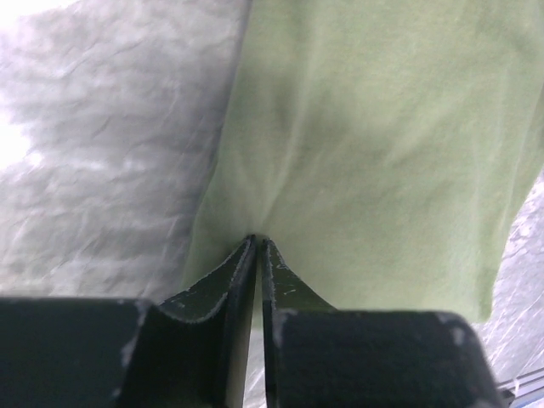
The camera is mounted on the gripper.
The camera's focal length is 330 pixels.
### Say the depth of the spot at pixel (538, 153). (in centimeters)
approximately 24.5 centimeters

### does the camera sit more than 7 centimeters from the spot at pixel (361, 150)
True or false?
true

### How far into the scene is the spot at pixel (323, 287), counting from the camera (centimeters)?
approximately 19.1 centimeters

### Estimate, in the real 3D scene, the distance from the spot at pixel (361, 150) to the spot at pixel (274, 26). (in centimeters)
approximately 7.3 centimeters

